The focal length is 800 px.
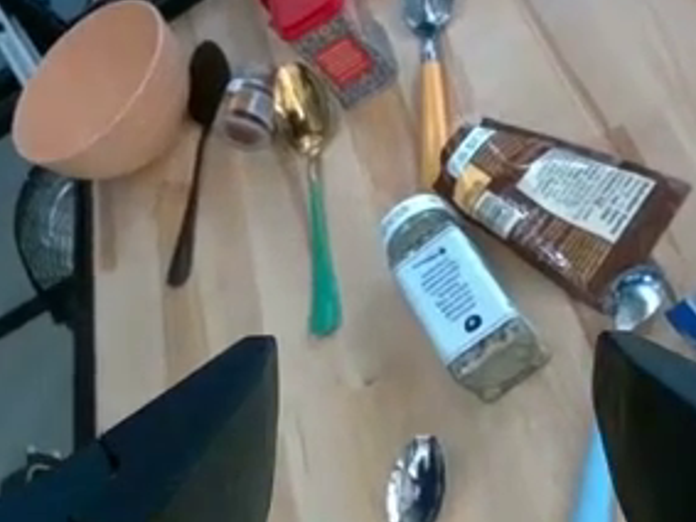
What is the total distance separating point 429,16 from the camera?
0.53m

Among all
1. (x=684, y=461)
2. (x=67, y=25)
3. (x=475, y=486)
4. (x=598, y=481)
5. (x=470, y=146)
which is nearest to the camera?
(x=684, y=461)

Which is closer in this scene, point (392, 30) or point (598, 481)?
point (598, 481)

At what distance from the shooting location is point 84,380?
570mm

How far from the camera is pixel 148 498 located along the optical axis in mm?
65

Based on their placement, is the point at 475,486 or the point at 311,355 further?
the point at 311,355

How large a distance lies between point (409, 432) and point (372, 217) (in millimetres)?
141

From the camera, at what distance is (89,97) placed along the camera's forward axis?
64.9cm

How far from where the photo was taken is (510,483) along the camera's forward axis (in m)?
0.38

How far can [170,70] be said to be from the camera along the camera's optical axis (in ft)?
1.95

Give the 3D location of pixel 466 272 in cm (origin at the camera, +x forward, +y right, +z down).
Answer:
(39.4, 5.8, 0.5)

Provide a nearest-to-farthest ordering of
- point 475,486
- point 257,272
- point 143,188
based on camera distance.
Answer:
point 475,486 < point 257,272 < point 143,188

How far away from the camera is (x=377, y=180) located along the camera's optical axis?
50.9cm

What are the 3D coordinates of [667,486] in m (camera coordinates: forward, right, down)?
(0.085, 0.034, 0.024)

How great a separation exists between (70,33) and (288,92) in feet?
0.73

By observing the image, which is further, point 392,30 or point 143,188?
point 143,188

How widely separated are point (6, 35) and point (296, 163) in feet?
1.03

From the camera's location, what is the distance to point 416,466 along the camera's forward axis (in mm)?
386

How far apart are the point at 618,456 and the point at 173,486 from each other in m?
0.06

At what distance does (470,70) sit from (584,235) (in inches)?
6.10

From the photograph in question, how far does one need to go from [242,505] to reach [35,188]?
1.33 meters

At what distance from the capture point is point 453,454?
0.40 metres

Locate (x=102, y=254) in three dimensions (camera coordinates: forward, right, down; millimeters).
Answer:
(624, -189, -5)
